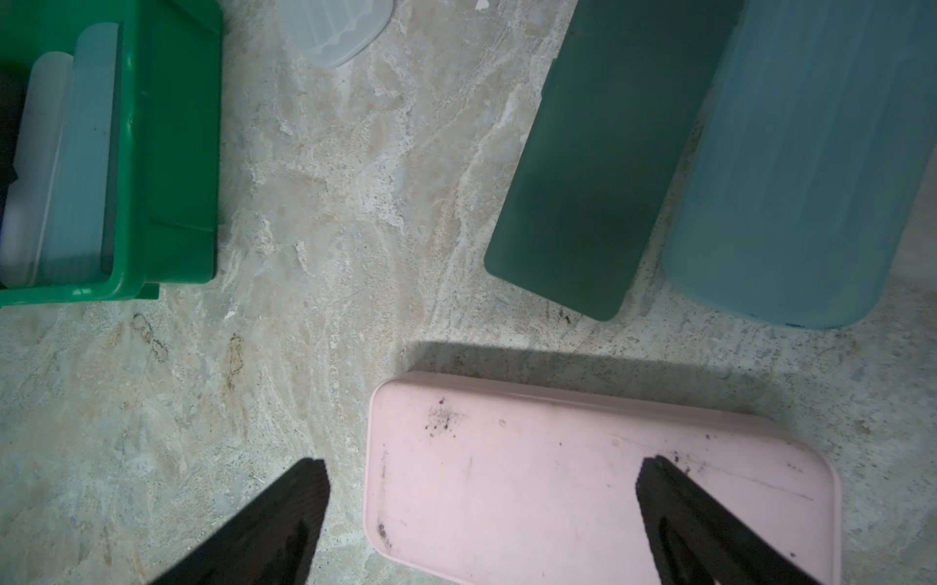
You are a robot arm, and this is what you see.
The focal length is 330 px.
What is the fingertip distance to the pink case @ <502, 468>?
Approx. 65 mm.
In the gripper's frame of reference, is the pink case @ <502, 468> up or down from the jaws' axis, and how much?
Down: 50 mm.
